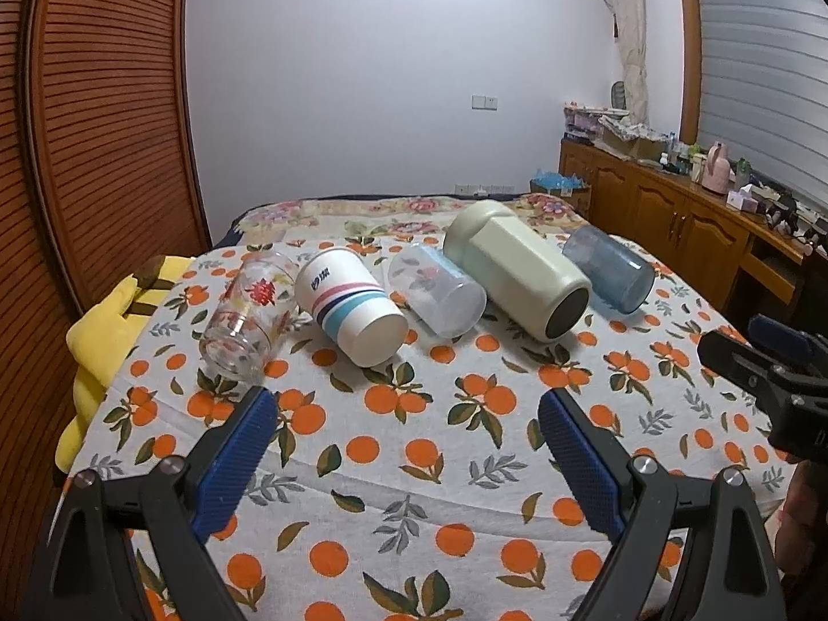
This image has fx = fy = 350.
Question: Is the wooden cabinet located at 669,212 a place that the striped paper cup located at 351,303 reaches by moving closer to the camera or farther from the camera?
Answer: farther

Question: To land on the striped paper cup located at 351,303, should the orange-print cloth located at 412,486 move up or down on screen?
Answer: up

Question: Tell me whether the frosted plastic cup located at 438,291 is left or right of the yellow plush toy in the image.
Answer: right

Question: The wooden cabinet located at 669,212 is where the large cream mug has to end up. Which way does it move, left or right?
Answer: right

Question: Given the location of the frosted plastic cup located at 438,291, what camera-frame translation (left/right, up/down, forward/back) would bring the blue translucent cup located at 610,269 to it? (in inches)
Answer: 7.3 left; 0.9 down; 1.6 back

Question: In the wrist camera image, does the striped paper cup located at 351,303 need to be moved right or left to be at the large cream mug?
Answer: right

